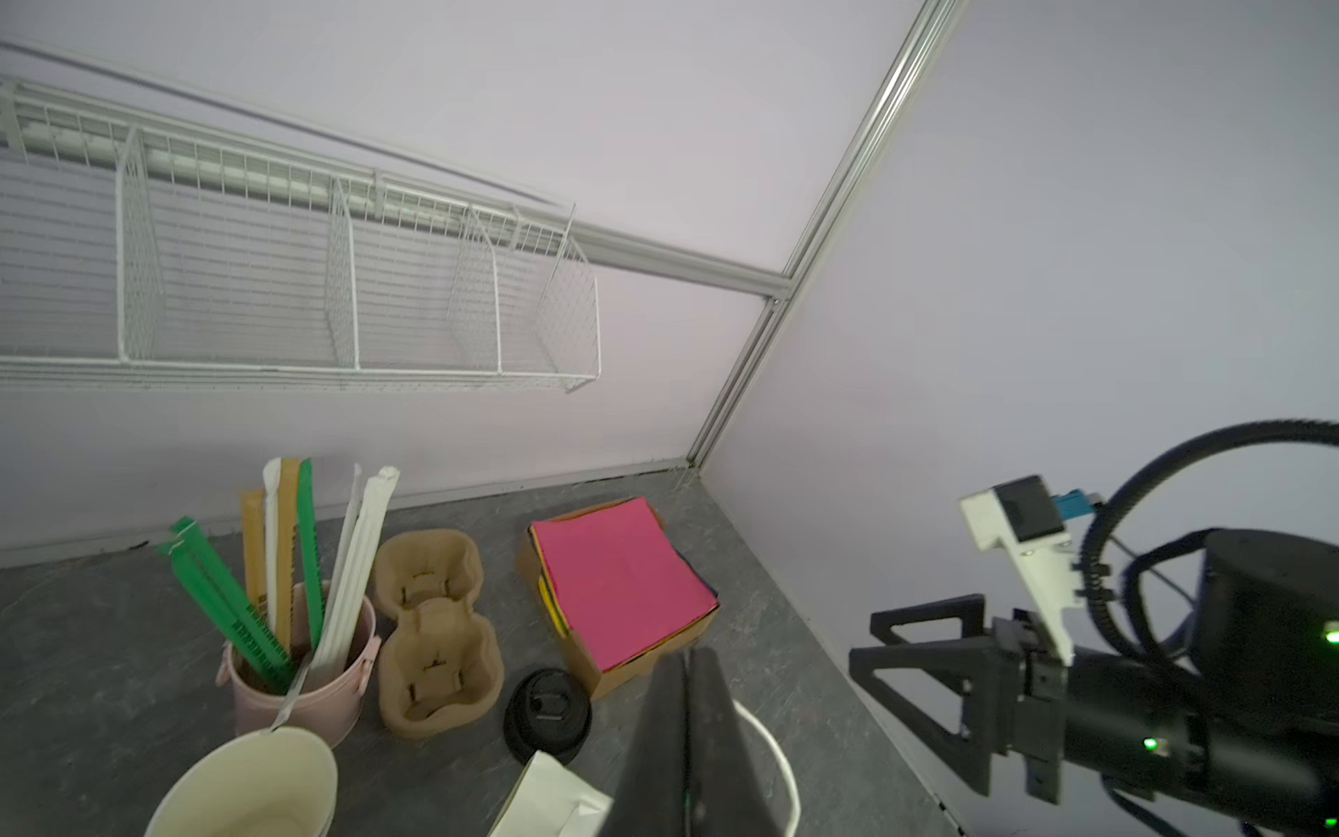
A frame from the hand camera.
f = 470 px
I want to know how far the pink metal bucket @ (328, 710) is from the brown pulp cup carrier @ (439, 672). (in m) 0.122
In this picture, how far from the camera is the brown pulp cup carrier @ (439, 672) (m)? 0.489
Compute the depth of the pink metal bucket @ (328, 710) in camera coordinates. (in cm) 37.5
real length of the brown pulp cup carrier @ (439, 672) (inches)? 8.2
